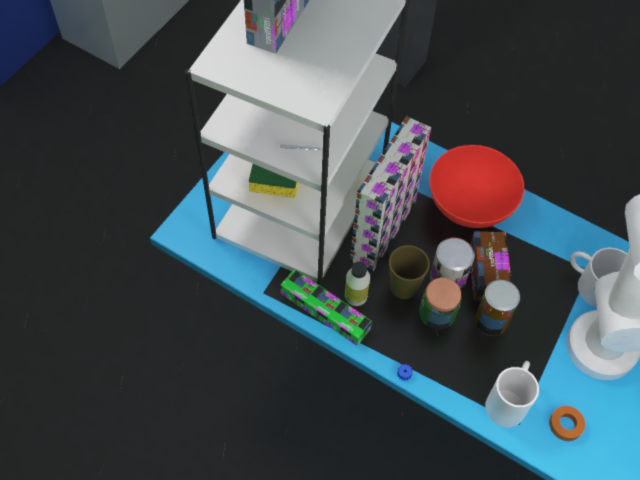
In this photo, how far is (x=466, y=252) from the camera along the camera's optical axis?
67.34 inches

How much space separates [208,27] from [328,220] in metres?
1.826

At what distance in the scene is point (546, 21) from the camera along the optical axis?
3.314m

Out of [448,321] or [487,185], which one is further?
[487,185]

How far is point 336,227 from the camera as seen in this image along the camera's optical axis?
184.2cm

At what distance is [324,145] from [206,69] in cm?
22.7

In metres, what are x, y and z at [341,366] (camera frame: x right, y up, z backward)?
(0.063, -0.373, -2.582)

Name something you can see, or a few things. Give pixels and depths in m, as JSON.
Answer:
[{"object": "bowl", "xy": [476, 186], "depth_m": 1.917}, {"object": "mug", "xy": [515, 393], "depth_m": 1.675}]

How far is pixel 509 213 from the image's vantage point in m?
1.831

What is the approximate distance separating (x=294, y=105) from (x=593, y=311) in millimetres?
773

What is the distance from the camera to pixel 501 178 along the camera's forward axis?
189.6 centimetres

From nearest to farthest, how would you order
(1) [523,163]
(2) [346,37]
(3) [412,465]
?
1. (2) [346,37]
2. (3) [412,465]
3. (1) [523,163]

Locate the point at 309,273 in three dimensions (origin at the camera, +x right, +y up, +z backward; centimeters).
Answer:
(-2.1, -6.8, -178.4)

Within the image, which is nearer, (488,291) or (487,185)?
(488,291)

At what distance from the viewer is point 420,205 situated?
1895 millimetres

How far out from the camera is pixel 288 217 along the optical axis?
5.432 feet

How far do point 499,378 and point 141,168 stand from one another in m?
1.705

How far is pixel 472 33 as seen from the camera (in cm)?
327.4
